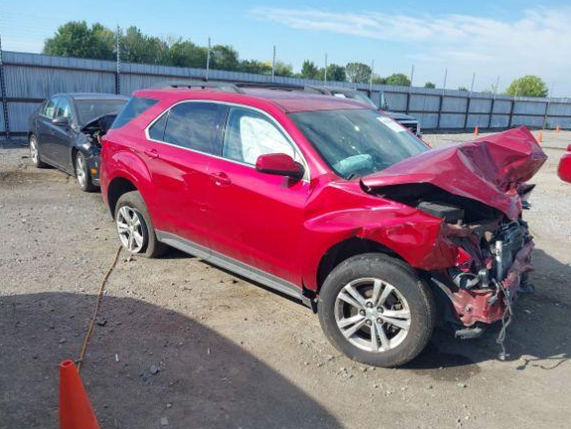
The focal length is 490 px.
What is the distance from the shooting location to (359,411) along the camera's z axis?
3151 mm

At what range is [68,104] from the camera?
359 inches

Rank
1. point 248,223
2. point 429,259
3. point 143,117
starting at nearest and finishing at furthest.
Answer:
point 429,259
point 248,223
point 143,117

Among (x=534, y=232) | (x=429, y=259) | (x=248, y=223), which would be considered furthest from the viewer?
(x=534, y=232)

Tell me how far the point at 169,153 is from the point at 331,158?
1.76 meters

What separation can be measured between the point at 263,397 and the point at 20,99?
15.8 m

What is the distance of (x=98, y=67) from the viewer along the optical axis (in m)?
17.7

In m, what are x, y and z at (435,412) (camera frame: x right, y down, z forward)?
(0.97, 1.28, 3.17)

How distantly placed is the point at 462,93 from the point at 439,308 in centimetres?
3006

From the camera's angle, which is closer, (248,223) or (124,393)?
(124,393)

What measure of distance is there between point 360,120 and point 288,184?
3.94 feet

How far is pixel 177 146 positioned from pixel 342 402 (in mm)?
2821

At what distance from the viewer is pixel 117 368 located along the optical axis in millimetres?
3533

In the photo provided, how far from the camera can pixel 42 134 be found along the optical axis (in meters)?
9.91

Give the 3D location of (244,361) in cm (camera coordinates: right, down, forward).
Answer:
(-30, 109, 365)

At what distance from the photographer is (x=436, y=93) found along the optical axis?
29.0 m

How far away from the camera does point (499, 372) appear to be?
11.8ft

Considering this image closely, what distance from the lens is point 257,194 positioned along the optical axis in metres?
4.02

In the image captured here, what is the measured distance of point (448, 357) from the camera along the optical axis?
3.78 m

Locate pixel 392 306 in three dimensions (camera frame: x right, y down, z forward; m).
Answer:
(0.77, 0.66, 3.53)

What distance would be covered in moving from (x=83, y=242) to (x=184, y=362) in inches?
126

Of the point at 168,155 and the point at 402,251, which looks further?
the point at 168,155
